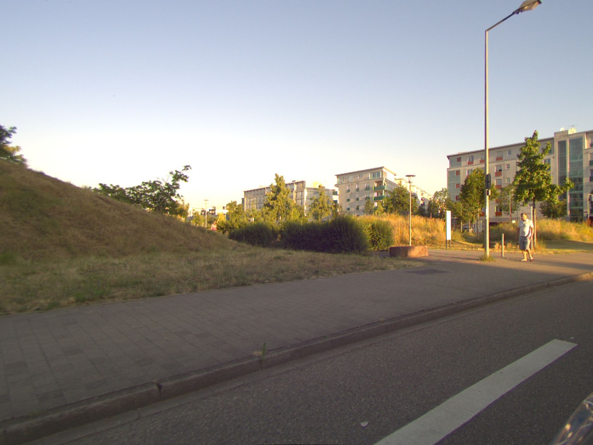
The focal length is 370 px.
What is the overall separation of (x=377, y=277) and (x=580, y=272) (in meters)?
6.00

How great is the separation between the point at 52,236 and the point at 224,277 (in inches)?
333

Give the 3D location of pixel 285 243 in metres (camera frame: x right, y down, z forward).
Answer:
(-0.55, 1.03, 19.17)

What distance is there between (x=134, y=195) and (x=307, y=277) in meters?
17.9

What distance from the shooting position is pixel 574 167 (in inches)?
2706

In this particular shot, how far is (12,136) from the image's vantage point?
21.6m

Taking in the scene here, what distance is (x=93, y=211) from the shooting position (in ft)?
51.1

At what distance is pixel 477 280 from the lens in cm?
834

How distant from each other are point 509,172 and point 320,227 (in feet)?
248

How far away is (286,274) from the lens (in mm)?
8716

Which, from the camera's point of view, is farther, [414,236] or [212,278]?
[414,236]

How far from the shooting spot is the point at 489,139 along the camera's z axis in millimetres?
13367

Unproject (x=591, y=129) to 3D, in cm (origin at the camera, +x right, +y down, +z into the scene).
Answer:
(5371, -1629, 6624)

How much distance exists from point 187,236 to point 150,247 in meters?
2.43

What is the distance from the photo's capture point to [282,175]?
3928 cm

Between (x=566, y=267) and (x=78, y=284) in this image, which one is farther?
(x=566, y=267)

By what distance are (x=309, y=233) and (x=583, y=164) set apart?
75.6 m

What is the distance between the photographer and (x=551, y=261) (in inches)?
511

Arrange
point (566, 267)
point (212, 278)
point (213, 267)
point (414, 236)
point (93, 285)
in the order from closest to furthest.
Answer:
point (93, 285) < point (212, 278) < point (213, 267) < point (566, 267) < point (414, 236)

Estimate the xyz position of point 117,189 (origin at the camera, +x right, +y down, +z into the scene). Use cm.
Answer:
(-1298, -231, 2683)

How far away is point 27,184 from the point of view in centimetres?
1554

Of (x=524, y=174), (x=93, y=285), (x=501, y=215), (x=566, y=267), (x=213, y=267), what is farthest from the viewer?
(x=501, y=215)

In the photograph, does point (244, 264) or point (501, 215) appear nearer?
point (244, 264)
